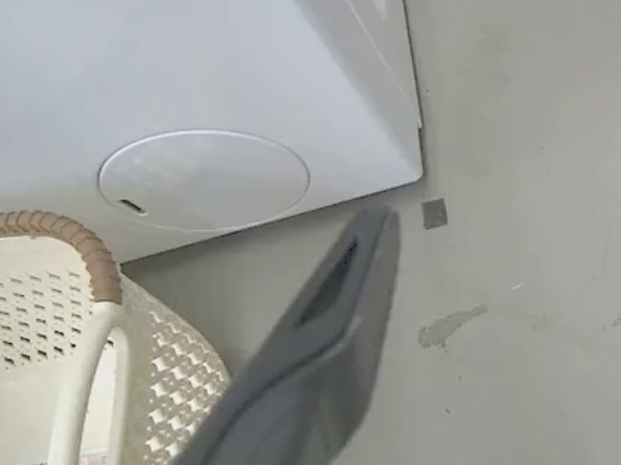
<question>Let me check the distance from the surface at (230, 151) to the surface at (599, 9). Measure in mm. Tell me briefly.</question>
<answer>Looks like 288 mm.</answer>
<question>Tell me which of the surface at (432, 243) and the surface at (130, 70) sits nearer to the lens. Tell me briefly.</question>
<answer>Going with the surface at (130, 70).</answer>
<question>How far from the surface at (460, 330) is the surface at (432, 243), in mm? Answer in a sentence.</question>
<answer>The distance is about 65 mm.</answer>
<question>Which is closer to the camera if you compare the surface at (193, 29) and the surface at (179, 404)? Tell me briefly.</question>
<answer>The surface at (193, 29).</answer>
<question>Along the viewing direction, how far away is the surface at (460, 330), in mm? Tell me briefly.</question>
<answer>Maybe 453 mm.</answer>
